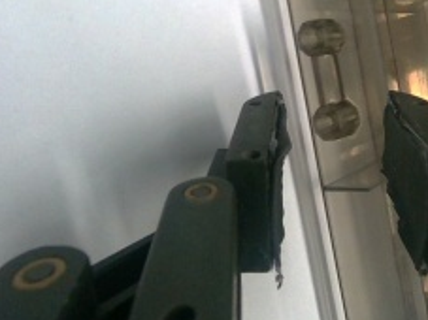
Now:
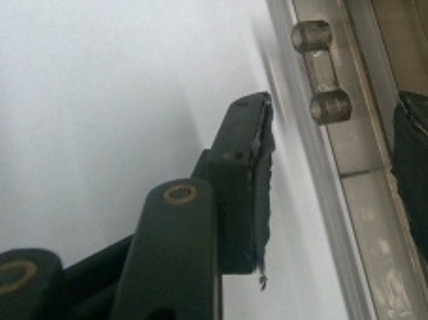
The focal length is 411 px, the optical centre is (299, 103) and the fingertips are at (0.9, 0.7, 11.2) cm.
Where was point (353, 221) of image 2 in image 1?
[333, 234]
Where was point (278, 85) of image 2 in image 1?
[266, 85]
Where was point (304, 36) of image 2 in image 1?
[320, 38]
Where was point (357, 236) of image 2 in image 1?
[335, 250]
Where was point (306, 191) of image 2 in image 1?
[289, 204]
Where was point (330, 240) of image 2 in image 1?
[309, 255]
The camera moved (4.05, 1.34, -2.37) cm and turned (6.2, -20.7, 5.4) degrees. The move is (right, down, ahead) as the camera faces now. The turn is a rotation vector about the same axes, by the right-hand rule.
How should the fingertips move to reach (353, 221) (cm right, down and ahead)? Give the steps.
In image 1: (333, 234)
Lens distortion: small
With the camera's turn undone = (333, 234) rotated by (-6.2, 20.7, -5.4) degrees = (517, 291)
Shift in x = 517 − 353 = 164 px
Pixels from centre = 517 − 299 = 218 px
Depth = (focal length × move right − pixels from centre × move ahead) ÷ shift = (411 × 4.05 − 218 × (-2.37)) ÷ 164 = (1664.55 − (-516.66)) ÷ 164 = 2181.21 ÷ 164 = 13.3 cm
Right of the camera = (x − centre x) × depth ÷ focal length = (353 − 299) × 13.3 ÷ 411 = 1.7 cm
Down from the camera = (y − centre y) × depth ÷ focal length = (221 − 103) × 13.3 ÷ 411 = 3.8 cm
From the fingertips = (right, down, depth) − fingertips = (1.7, 3.8, 13.3) − (0.9, 0.7, 11.2) = (0.8, 3.1, 2.1) cm
Is that point where the fingertips would close? no
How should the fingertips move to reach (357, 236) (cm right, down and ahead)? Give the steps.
In image 1: (335, 250)
Lens distortion: small
With the camera's turn undone = (335, 250) rotated by (-6.2, 20.7, -5.4) degrees = (522, 311)
Shift in x = 522 − 357 = 165 px
Pixels from centre = 522 − 299 = 223 px
Depth = (focal length × move right − pixels from centre × move ahead) ÷ shift = (411 × 4.05 − 223 × (-2.37)) ÷ 165 = (1664.55 − (-528.51)) ÷ 165 = 2193.06 ÷ 165 = 13.3 cm
Right of the camera = (x − centre x) × depth ÷ focal length = (357 − 299) × 13.3 ÷ 411 = 1.9 cm
Down from the camera = (y − centre y) × depth ÷ focal length = (236 − 103) × 13.3 ÷ 411 = 4.3 cm
From the fingertips = (right, down, depth) − fingertips = (1.9, 4.3, 13.3) − (0.9, 0.7, 11.2) = (1.0, 3.6, 2.1) cm
Is that point where the fingertips would close? no
